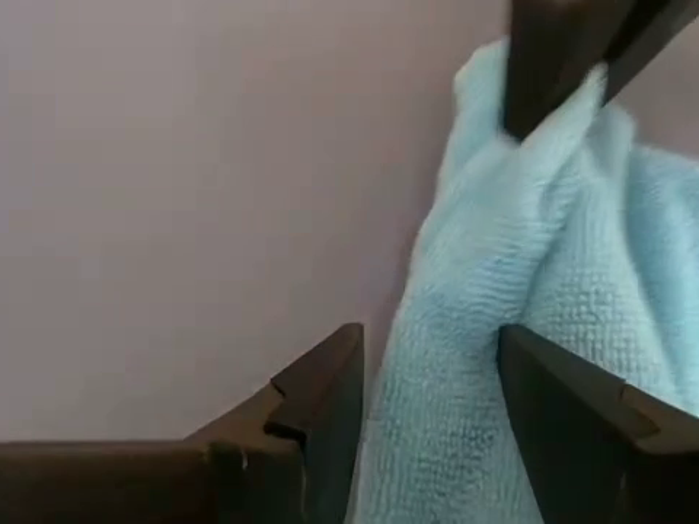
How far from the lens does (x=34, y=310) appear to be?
0.138m

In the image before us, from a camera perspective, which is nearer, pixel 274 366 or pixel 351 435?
pixel 351 435

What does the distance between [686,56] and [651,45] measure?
0.219 feet

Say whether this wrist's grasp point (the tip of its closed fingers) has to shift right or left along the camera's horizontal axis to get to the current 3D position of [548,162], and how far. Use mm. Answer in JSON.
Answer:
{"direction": "right", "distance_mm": 34}

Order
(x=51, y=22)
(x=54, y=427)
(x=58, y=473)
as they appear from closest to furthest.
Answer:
(x=58, y=473)
(x=54, y=427)
(x=51, y=22)

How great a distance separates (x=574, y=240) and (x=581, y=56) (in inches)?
1.84

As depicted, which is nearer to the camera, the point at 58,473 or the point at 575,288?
the point at 58,473

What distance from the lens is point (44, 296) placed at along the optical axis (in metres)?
0.140

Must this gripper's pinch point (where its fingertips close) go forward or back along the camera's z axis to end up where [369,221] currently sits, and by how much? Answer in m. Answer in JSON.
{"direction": "forward", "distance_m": 0.046}

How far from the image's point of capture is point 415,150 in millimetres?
167

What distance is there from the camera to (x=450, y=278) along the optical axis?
11.5cm

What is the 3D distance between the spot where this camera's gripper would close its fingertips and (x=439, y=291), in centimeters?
1.4

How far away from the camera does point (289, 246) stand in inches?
5.87

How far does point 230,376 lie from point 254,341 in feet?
0.037

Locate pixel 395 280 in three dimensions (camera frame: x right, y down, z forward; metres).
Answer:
(0.014, 0.006, 0.145)

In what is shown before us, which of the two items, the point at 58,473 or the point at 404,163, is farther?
the point at 404,163

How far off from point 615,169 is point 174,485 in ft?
0.475

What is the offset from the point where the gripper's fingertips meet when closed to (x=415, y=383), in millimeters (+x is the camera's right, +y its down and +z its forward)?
(-2, 10, 5)

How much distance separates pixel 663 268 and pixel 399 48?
0.403ft

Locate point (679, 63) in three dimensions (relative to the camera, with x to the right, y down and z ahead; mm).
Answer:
(121, -73, 164)

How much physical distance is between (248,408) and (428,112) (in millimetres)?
139

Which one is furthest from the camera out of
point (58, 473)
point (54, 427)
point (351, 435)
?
point (54, 427)

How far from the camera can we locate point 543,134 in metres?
0.123

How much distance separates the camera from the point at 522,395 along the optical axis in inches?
3.41

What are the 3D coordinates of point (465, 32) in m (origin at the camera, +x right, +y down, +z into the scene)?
(0.046, -0.090, 0.182)

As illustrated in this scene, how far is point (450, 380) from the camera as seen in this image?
112 millimetres

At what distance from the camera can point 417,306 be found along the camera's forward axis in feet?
0.380
